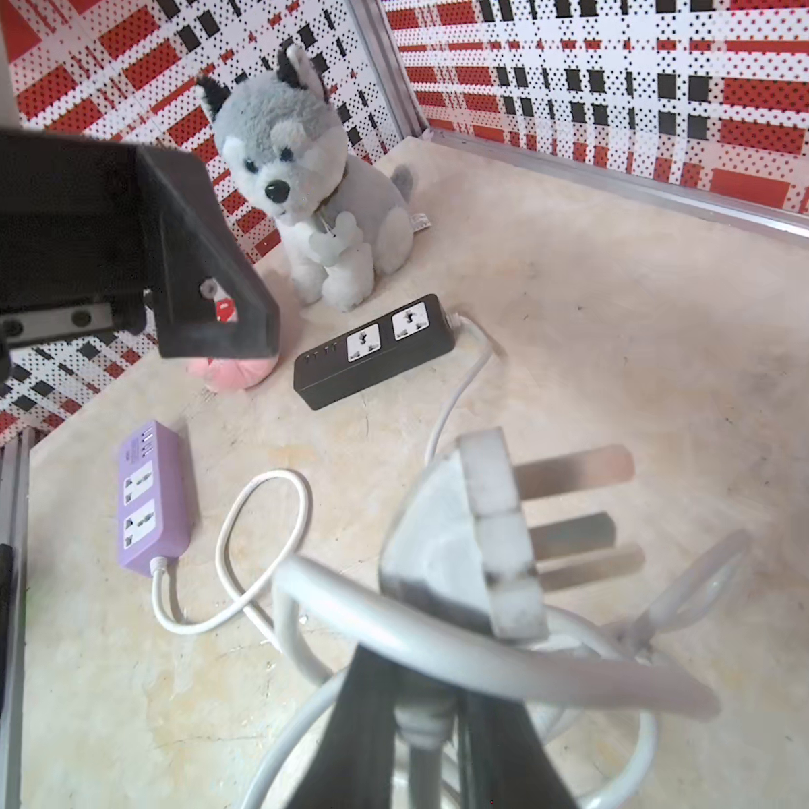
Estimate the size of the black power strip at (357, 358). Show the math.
True size ≈ 15.8 cm
Edge pixels: (294, 387), (445, 320)
Size in the image = sqrt((445 - 294)^2 + (387 - 320)^2) = 165 px
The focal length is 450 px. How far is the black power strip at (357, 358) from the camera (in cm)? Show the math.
Depth = focal length * true size / size in the image = 450 * 15.8 / 165 = 43.1 cm
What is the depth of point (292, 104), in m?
0.387
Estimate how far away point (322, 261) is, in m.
0.475
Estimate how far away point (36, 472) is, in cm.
59.6
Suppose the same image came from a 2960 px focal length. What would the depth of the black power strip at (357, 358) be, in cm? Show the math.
Depth = focal length * true size / size in the image = 2960 * 15.8 / 165 = 283.4 cm
